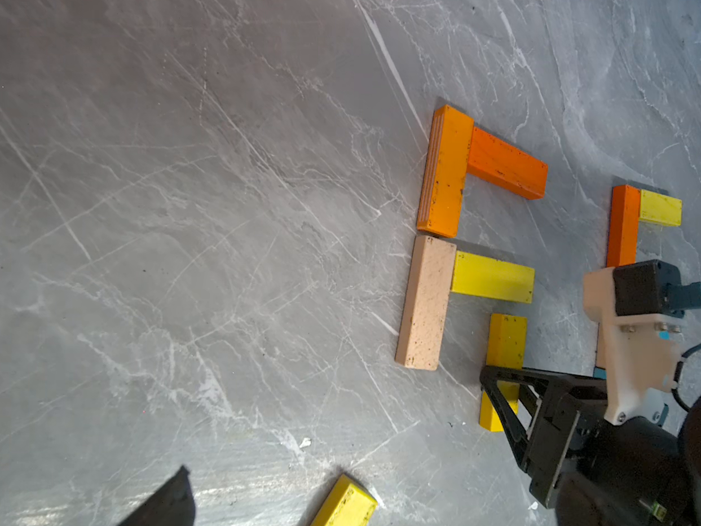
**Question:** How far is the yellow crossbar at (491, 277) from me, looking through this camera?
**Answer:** 11.5 in

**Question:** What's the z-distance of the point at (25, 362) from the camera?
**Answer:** 7.4 in

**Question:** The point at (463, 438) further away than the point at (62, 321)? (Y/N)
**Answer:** Y

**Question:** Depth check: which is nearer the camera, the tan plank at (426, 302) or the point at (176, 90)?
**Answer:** The point at (176, 90)

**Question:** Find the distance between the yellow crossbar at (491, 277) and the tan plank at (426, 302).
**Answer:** 2.6 in

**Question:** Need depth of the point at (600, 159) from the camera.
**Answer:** 14.8 in

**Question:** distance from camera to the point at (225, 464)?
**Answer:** 8.8 in

